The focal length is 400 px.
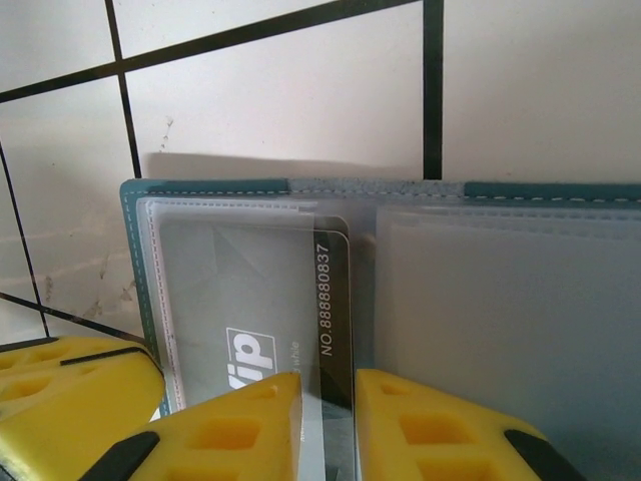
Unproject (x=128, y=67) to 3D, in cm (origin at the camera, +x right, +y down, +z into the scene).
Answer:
(-6.0, -5.5, 12.3)

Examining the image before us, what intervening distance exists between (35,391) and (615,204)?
5.36 inches

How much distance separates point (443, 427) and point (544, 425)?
20 mm

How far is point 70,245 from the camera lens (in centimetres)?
16.9

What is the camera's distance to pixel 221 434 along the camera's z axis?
0.07 meters

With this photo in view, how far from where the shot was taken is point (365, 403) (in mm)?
77

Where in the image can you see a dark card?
(337, 300)

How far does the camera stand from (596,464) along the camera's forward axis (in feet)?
0.23

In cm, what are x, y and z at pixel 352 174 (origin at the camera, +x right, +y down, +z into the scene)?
(0.7, -1.6, 9.2)

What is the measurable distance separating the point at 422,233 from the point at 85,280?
15.4cm

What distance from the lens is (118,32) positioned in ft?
0.40

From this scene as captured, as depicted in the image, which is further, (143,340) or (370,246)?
(143,340)

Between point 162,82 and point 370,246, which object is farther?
point 162,82

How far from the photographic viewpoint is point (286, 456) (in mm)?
67

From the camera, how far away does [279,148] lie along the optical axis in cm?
10.1

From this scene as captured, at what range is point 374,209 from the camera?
7.9cm

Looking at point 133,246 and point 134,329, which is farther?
point 134,329

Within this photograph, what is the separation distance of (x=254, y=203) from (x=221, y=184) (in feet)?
0.06
